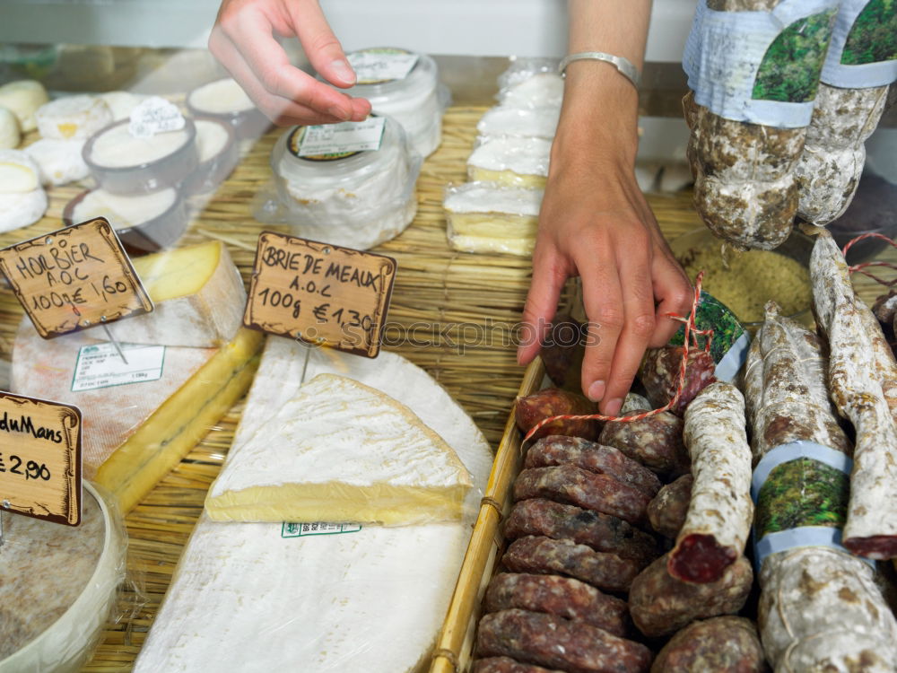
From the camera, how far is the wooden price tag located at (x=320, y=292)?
About 77.6 centimetres.
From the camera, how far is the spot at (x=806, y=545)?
About 53.7 centimetres.
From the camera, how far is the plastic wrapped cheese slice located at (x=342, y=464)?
About 70.5 centimetres.
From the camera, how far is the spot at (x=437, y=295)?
About 87.9 centimetres.
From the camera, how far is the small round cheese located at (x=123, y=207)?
About 91.2 centimetres.
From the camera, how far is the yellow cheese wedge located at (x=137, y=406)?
About 77.1 centimetres.
